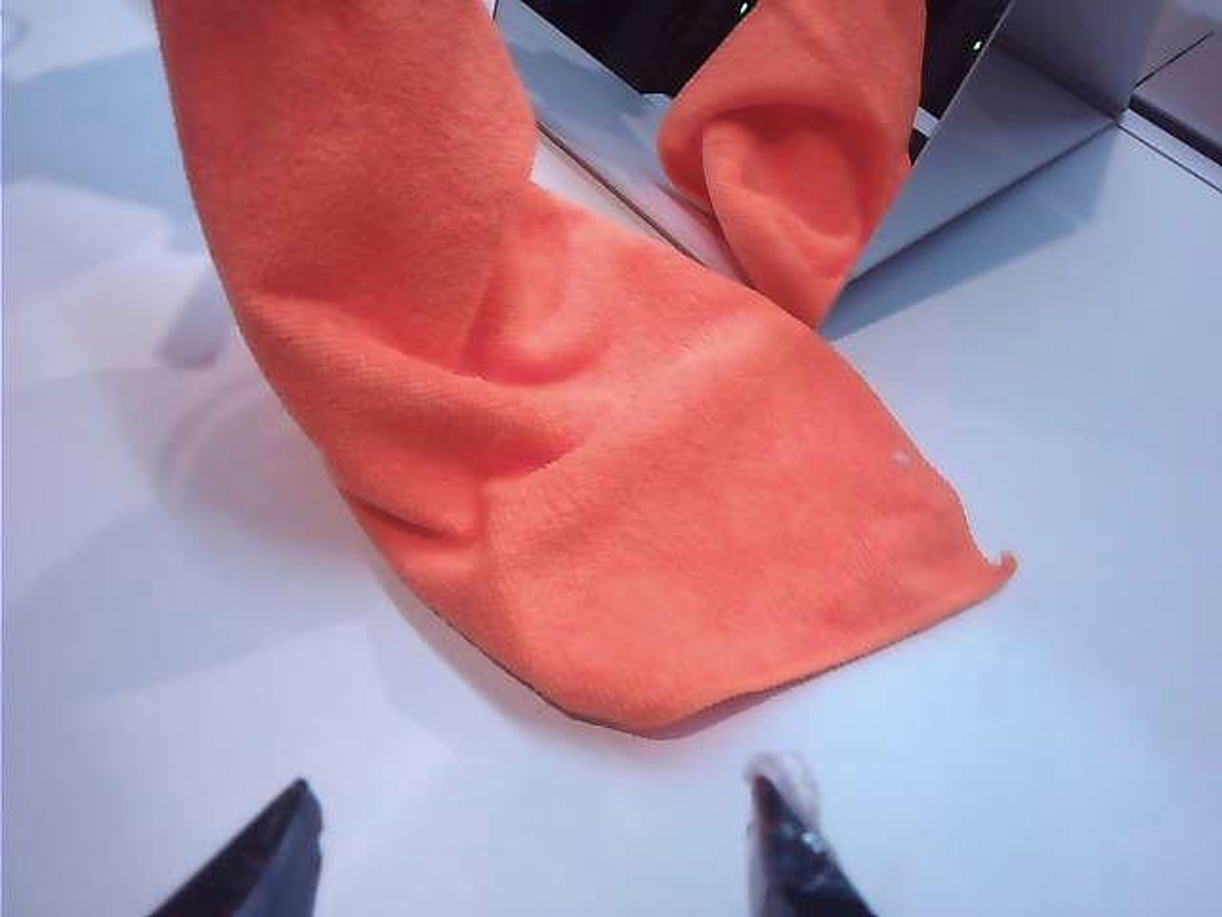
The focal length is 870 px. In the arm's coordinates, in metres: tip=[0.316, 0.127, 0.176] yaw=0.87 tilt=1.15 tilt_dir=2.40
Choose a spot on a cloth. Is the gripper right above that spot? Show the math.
Cloth: pixel (573, 461)
Spot straight below the gripper: below the image
Error right in the image ≈ 0.002 m
Error up in the image ≈ 0.114 m
Image right, in the arm's axes = (cos(yaw), sin(yaw)) = (cos(0.87), sin(0.87)) = (0.645, 0.764)
Image up, in the arm's axes = (-sin(yaw), cos(yaw)) = (-0.764, 0.645)
Move = error right · image right + error up · image up = 0.002 · (0.645, 0.764) + 0.114 · (-0.764, 0.645) = (-0.086, 0.075) m
Goal = tip + move = (0.316, 0.127) + (-0.086, 0.075) = (0.230, 0.202) m
Distance to move = √((-0.086)² + 0.075²) = 0.114 m
Lined up (within 0.02 m)? 0.114 ≥ 0.02, so no
